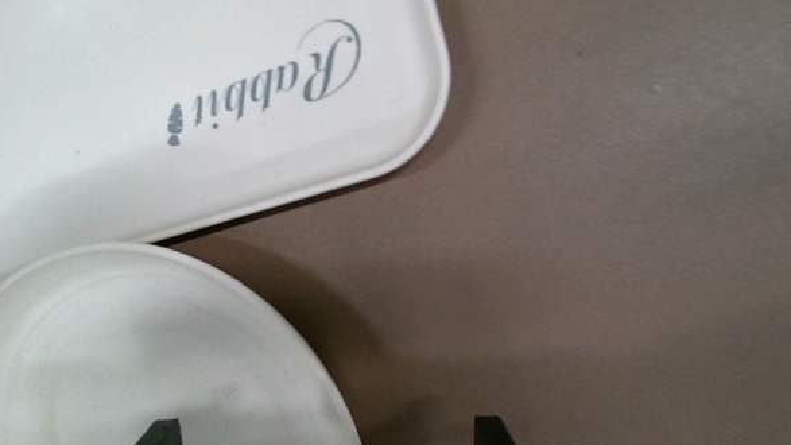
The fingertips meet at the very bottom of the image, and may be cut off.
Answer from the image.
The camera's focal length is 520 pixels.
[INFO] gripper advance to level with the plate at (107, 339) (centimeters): 5.8
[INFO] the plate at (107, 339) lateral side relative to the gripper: left
